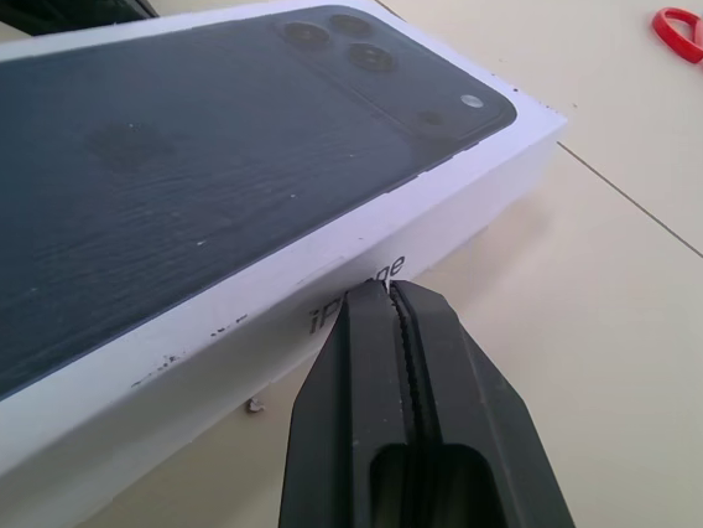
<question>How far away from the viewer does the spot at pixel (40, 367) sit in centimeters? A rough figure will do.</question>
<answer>7</answer>
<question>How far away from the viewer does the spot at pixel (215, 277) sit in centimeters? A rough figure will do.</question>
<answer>8</answer>
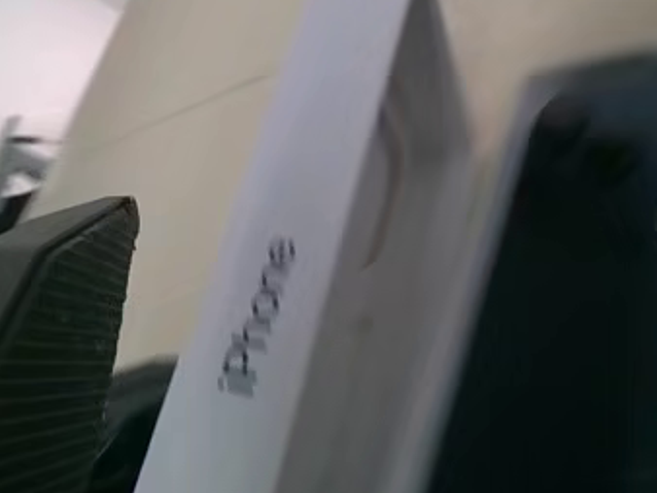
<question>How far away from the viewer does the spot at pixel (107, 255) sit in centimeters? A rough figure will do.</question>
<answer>9</answer>
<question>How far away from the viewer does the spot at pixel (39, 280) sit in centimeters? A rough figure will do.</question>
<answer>7</answer>
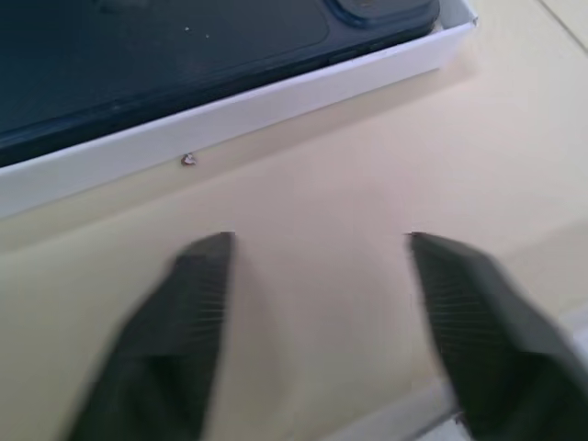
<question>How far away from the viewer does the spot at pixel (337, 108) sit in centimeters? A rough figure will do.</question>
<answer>13</answer>
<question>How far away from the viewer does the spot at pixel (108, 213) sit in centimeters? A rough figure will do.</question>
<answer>11</answer>
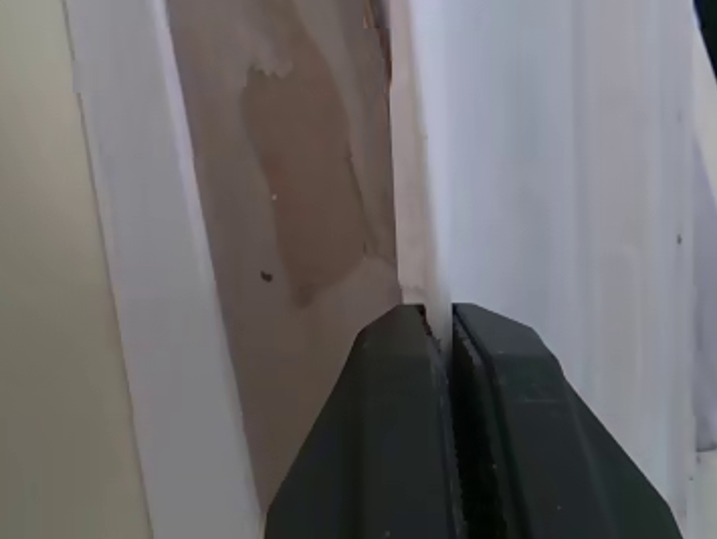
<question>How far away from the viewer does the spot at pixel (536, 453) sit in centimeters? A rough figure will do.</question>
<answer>7</answer>
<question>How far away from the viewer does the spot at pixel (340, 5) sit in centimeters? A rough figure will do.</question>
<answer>22</answer>
